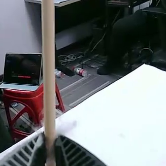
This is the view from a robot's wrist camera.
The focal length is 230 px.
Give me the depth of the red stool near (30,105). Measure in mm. Somewhere near 1311 mm.
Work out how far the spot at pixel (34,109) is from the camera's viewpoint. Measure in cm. 132.7 cm.
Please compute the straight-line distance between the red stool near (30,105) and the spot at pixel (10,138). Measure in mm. approx 404 mm
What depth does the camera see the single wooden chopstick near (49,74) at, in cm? Around 12.2 cm.
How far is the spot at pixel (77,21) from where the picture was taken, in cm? 243.2 cm or so.
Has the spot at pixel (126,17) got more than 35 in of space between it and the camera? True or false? True.
